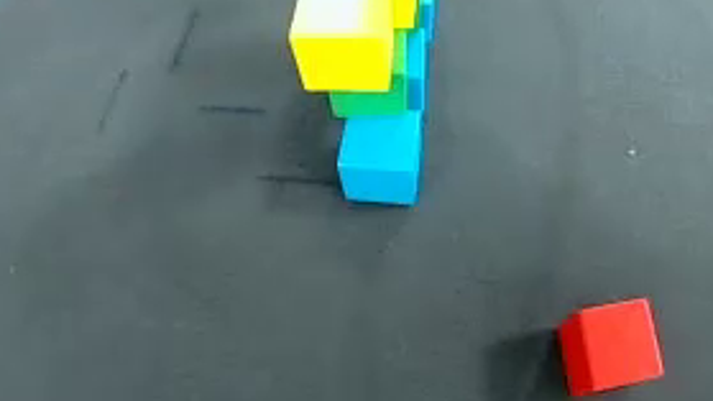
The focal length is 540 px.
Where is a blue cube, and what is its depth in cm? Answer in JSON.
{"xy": [382, 151], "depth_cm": 20.8}
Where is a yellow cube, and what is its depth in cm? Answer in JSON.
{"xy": [341, 34], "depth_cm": 15.6}
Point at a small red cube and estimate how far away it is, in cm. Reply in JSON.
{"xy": [609, 343], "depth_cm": 18.6}
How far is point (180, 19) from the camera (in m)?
0.274
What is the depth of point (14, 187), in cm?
24.2
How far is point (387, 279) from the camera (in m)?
0.224
